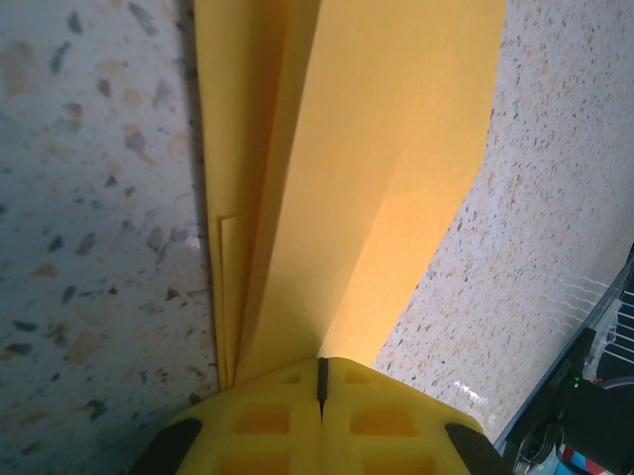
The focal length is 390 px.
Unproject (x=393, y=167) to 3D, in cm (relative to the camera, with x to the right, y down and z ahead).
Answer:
(1.7, -1.6, 8.7)

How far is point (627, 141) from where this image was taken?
26.9cm

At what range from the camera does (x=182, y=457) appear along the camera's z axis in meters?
0.054

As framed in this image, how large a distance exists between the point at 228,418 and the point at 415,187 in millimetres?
67

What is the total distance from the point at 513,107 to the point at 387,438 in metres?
0.114

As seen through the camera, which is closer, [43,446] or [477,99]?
[43,446]

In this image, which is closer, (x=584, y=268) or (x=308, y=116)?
(x=308, y=116)

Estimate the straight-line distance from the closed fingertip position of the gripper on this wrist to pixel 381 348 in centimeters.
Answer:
2.8

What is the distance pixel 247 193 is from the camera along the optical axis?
6.4cm

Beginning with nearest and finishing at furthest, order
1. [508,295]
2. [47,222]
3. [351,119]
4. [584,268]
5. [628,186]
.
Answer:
[47,222] < [351,119] < [508,295] < [584,268] < [628,186]

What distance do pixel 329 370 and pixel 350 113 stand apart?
52mm

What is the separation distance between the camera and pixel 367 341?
0.349 ft

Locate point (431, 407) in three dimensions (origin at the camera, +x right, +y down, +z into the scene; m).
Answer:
(0.020, 0.030, 0.068)

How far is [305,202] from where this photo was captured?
70 mm

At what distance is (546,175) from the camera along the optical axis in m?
0.170

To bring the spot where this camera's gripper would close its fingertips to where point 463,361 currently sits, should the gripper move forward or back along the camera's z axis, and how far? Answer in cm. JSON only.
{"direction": "forward", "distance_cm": 7.6}

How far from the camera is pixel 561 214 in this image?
20.7 centimetres

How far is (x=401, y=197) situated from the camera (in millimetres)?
94

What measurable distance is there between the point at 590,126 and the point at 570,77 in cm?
5.7

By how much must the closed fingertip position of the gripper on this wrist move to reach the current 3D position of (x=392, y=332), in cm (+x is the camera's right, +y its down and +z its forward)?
(2.2, -0.6, 2.3)

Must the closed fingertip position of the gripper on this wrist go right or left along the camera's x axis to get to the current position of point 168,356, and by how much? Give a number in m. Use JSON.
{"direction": "left", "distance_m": 0.026}

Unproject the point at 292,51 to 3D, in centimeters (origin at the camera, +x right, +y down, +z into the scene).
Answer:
(-0.4, -3.0, 6.1)

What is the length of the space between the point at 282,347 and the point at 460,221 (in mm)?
75

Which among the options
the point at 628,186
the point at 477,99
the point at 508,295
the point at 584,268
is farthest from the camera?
the point at 628,186

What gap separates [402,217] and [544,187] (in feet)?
0.371

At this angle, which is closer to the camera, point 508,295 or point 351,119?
point 351,119

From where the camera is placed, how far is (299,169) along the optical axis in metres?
0.067
